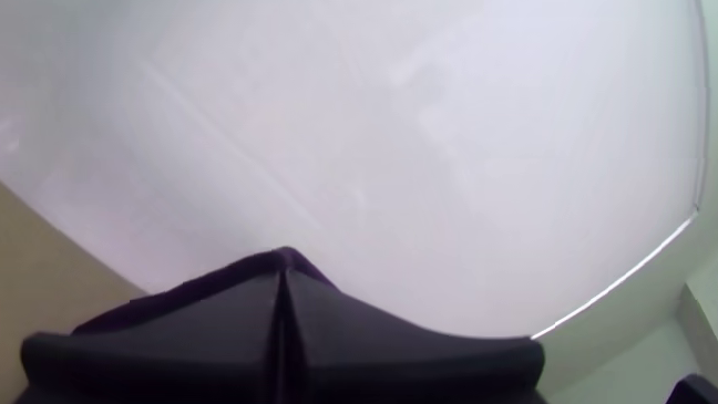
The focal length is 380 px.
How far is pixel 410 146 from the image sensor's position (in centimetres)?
60.6

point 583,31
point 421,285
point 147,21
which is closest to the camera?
point 147,21

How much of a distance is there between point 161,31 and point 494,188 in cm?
61.8

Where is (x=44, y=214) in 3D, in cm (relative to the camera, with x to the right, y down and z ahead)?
(-57.7, 3.2, 53.5)

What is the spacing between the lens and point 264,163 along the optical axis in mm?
573

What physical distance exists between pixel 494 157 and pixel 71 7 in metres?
0.72

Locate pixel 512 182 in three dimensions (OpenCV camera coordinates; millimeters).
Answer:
(297, -34, 693)

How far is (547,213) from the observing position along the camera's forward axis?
30.34 inches

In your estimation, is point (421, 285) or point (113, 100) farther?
point (421, 285)

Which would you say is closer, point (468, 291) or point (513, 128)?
point (513, 128)

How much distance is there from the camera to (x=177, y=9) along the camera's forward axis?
1.336 feet

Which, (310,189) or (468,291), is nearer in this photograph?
(310,189)

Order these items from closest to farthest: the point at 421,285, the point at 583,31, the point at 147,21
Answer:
the point at 147,21 < the point at 583,31 < the point at 421,285

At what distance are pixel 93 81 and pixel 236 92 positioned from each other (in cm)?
21.8

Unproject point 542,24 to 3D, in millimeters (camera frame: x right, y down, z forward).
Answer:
(308, -270, 515)

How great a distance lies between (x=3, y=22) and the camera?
330 mm

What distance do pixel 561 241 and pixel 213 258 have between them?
0.79 meters

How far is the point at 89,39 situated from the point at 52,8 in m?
0.08

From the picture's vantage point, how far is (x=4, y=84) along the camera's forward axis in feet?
1.26

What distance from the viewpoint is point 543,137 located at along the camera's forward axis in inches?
25.43

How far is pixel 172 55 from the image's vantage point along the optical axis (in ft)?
1.45

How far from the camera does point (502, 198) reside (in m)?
0.71

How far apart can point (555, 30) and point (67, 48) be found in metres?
0.75
